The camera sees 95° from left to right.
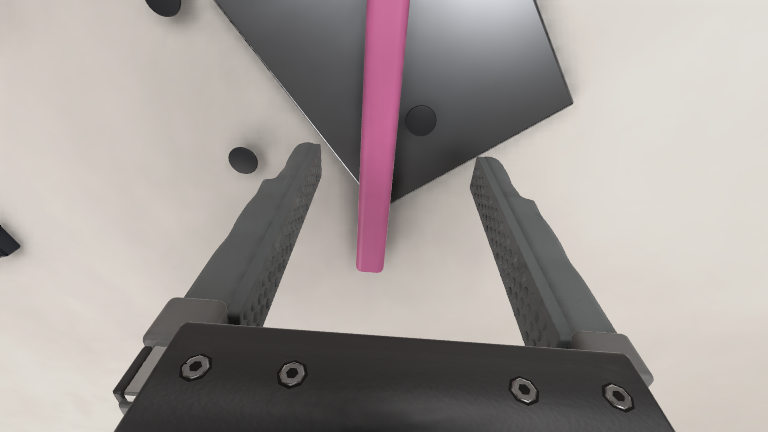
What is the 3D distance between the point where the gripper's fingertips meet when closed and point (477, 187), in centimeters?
3.8

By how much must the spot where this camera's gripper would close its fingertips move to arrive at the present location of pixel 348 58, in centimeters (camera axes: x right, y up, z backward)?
(-2.3, 5.2, -0.3)

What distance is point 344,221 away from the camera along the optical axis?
231 mm

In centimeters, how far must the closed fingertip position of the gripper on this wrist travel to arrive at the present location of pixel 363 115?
3.1

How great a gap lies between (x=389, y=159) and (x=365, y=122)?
2.3cm

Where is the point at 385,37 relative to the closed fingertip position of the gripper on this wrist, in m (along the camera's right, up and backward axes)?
(-0.006, 0.053, 0.015)

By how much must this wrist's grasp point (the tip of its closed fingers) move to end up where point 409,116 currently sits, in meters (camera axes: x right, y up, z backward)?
(0.007, 0.027, -0.013)

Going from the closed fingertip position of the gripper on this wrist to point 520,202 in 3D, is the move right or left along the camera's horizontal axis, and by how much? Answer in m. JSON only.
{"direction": "right", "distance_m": 0.043}

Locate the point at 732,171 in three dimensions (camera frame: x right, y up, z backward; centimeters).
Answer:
(20.1, 2.6, -20.4)

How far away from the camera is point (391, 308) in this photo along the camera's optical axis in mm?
275

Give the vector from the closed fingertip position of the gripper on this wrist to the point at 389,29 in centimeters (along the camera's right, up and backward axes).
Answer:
(-0.4, 5.5, 1.7)

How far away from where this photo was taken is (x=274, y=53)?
16.9 centimetres

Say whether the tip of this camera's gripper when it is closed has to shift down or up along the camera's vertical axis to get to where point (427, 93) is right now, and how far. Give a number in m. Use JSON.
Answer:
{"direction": "up", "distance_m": 0.038}

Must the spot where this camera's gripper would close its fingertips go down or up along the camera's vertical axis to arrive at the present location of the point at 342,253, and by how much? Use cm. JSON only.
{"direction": "down", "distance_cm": 4.9}

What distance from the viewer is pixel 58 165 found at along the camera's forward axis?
21.4cm

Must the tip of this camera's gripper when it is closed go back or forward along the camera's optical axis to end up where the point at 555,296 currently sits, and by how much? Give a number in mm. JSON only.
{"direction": "back", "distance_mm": 77}

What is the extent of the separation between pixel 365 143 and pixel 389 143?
0.040 feet

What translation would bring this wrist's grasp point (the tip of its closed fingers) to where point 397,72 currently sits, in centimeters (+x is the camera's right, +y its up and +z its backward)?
(0.0, 4.1, 0.7)

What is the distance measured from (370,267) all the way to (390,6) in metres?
0.142

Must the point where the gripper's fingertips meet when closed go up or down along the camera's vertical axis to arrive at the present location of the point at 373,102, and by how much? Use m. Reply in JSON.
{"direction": "up", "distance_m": 0.030}
